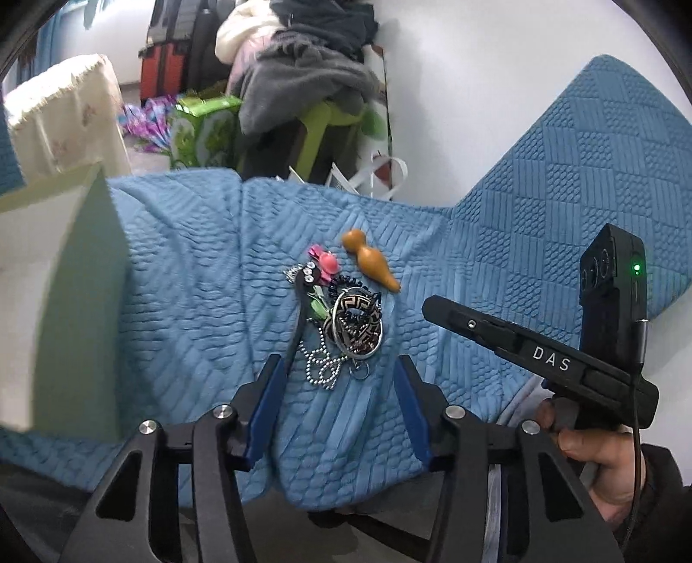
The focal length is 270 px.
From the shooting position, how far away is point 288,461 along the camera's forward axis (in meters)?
0.167

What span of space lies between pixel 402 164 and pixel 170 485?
1.982 feet

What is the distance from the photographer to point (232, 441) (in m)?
0.067

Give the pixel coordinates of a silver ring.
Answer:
(359, 325)

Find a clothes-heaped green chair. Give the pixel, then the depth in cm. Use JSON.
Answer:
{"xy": [325, 124], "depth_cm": 54.7}

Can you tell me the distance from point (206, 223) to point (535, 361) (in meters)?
0.299

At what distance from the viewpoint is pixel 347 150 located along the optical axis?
763mm

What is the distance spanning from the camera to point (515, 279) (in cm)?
35.1

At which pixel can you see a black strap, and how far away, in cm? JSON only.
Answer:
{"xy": [299, 321], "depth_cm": 22.4}

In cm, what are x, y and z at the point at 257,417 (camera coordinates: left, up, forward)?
(2.7, -4.2, 7.9)

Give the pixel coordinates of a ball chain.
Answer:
[323,367]

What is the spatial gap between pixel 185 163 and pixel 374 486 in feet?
2.665

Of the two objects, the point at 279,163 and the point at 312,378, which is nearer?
the point at 312,378

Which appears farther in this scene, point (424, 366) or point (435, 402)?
point (424, 366)

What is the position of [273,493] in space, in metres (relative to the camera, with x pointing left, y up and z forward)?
(0.051, -0.157, 0.157)

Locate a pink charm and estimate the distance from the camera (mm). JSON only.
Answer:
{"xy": [325, 262], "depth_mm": 268}

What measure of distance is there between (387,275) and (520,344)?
0.606ft

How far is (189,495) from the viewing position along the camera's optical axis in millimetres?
124

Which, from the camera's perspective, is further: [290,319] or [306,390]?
[290,319]

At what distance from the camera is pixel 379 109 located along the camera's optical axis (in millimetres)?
670

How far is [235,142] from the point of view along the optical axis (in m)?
0.658

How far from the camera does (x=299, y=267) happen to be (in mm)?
261

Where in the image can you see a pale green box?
[73,312]
